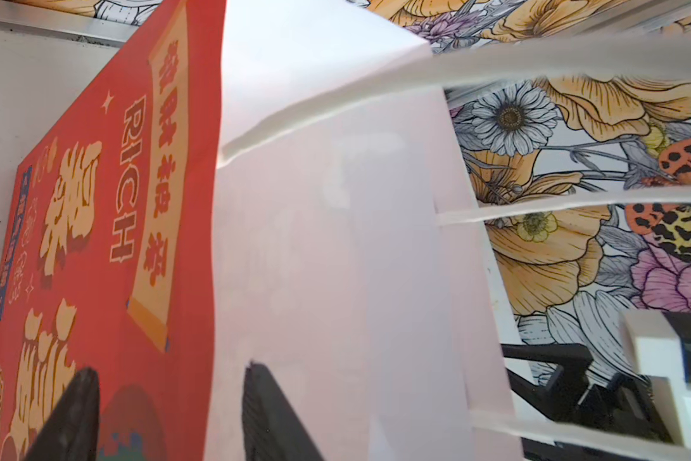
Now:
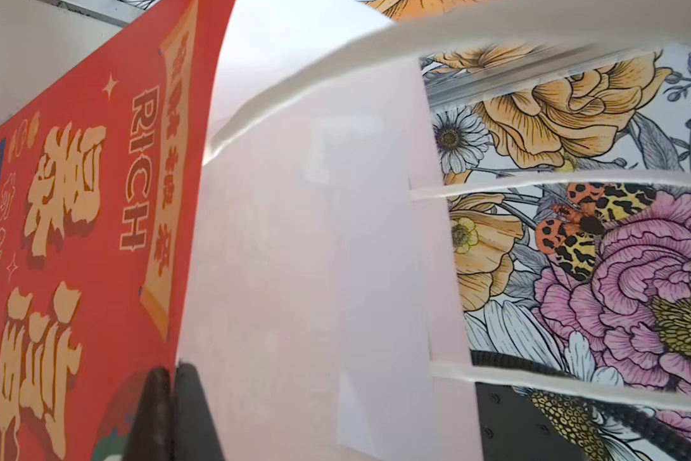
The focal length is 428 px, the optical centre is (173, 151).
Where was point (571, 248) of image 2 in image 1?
[672, 226]
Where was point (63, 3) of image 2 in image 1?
[82, 37]
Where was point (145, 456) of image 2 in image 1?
on the gripper
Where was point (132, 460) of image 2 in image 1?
on the gripper
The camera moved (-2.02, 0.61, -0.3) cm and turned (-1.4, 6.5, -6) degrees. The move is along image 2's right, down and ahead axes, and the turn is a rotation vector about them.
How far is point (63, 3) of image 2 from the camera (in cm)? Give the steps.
Match in image 1: (82, 37)
Lens distortion: small, but non-square pixels can throw off triangulation
Estimated depth ≈ 41.8 cm
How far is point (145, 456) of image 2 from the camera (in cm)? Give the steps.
Match in image 1: it moves with the camera, so can't triangulate
Estimated depth ≈ 6.9 cm
